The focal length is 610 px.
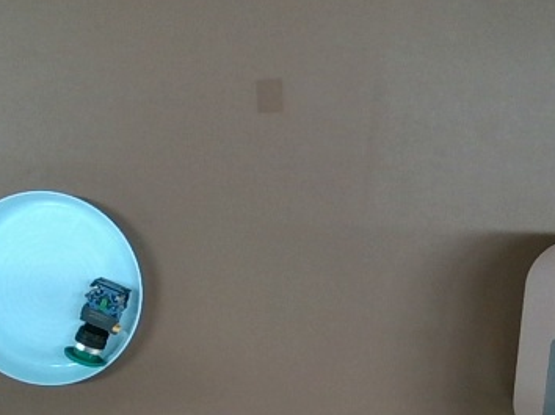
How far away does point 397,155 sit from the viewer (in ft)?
1.869

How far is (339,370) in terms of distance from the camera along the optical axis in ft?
1.878

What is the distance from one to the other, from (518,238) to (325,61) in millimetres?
239

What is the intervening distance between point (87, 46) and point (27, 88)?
68mm

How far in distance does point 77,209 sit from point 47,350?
14.1 cm

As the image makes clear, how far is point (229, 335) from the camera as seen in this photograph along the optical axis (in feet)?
1.872

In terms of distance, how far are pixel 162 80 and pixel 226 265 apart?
180mm

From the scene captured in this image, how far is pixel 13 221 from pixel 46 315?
95mm

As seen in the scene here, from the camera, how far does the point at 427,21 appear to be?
568mm

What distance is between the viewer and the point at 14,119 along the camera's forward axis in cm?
56.5

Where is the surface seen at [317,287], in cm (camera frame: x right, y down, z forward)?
(3.7, 7.6, 57.1)

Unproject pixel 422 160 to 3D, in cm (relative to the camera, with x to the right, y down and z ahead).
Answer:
(13.1, -4.1, 57.0)

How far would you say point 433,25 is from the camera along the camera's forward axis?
0.568 metres

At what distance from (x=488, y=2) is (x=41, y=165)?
42.9 cm

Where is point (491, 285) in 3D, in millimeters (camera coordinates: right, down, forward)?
(198, 74, 573)

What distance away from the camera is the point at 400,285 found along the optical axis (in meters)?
0.572

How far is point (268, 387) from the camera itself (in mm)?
572

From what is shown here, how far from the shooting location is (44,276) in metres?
0.565
